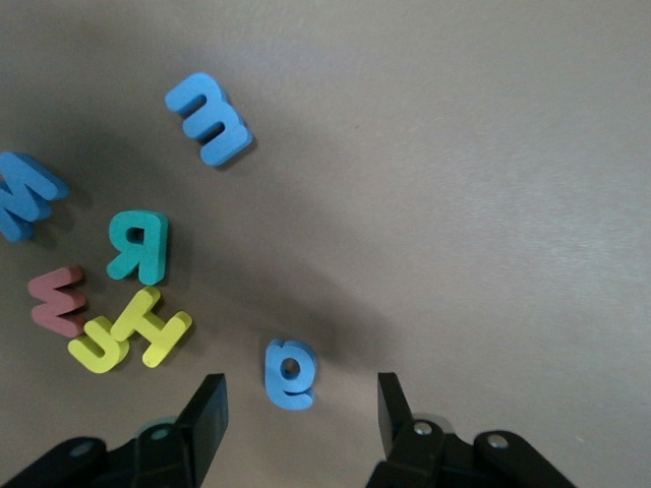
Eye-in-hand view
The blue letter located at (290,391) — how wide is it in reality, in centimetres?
2.4 cm
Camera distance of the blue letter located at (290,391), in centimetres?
19.2 cm
